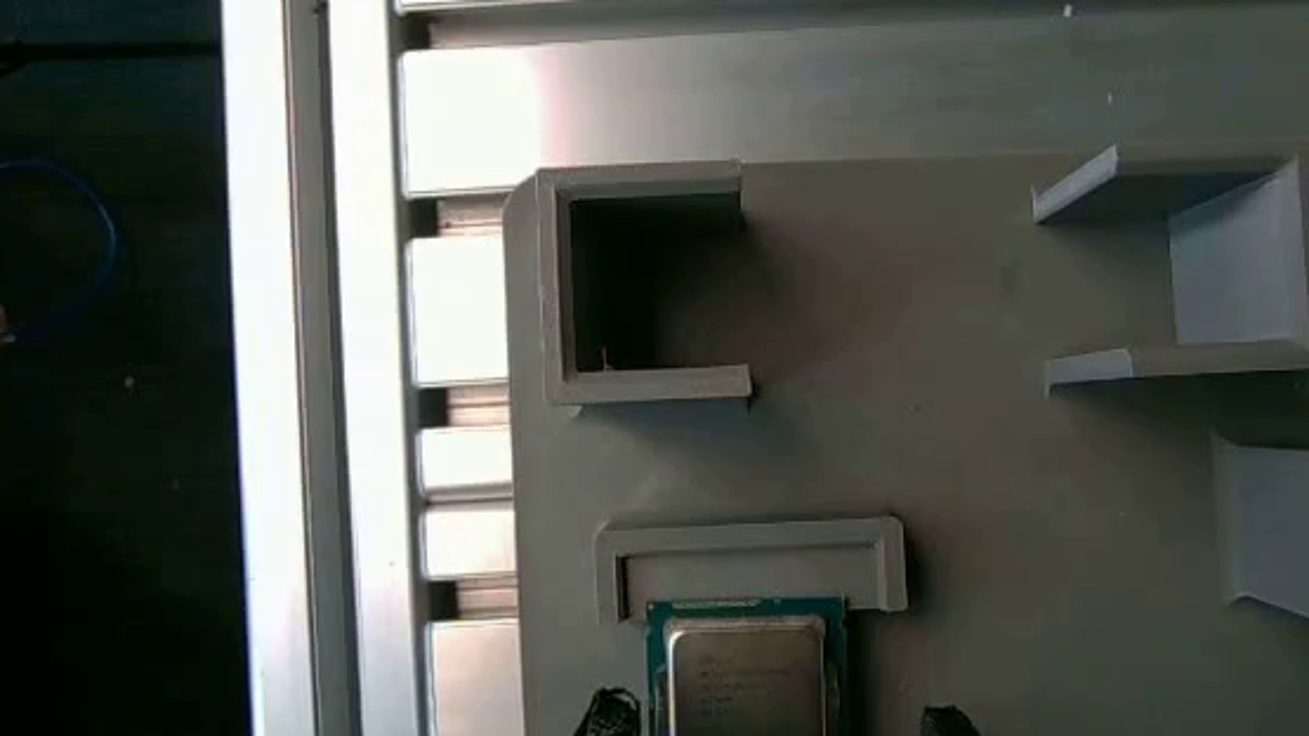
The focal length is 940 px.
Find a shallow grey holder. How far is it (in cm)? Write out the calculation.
Position in the image: (1239, 213)
Edge pixels: (1170, 154), (1187, 373)
Size in pixels = sqrt((1187 - 1170)^2 + (373 - 154)^2) = 220 px
Actual size: about 3.6 cm
Distance from the camera = focal length * actual size / size in pixels = 940 * 3.6 / 220 = 15.4 cm
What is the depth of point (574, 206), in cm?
15.4
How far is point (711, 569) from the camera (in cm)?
17.8
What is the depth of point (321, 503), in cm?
19.4
